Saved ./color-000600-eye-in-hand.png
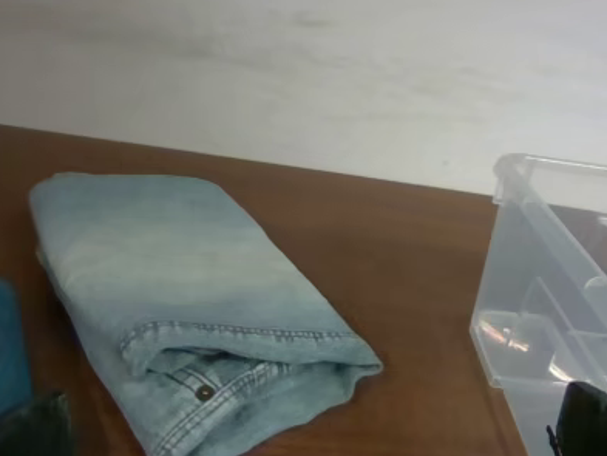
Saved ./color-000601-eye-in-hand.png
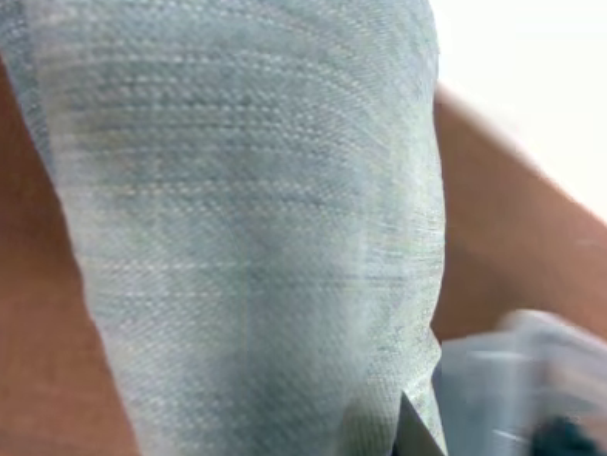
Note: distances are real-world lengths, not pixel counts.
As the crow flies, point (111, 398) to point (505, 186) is 16.6 inches.
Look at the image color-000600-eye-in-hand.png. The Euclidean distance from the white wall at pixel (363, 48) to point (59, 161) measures 14.1 inches.
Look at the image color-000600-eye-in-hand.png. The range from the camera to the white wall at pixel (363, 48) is 21.9 inches.
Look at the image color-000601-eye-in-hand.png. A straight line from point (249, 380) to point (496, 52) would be 17.7 inches long.
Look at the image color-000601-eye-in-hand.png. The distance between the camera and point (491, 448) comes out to 9.9 inches.
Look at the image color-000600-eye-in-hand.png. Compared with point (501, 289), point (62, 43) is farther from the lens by 9.7 inches.
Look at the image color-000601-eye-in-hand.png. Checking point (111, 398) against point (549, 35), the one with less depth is point (111, 398).
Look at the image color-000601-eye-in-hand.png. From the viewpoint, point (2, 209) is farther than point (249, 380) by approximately 8.8 inches.
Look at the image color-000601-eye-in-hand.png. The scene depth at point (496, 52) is 17.3 inches.
